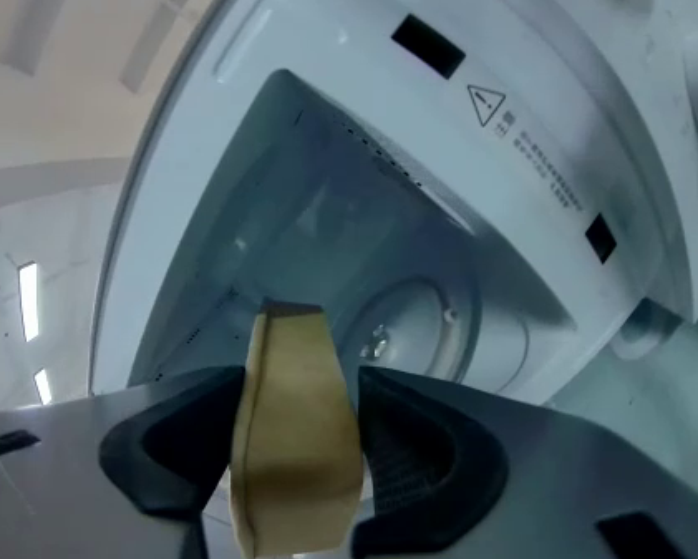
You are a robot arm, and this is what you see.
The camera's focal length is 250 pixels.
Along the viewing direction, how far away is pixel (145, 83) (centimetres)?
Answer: ~192.1 centimetres
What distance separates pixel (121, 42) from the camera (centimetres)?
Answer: ~127.4 centimetres
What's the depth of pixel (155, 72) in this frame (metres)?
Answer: ~1.939 metres
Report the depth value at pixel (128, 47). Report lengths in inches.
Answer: ~55.0 inches
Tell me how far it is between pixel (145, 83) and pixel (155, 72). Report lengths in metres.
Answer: ~0.214 metres
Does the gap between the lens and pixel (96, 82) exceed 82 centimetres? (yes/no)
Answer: yes
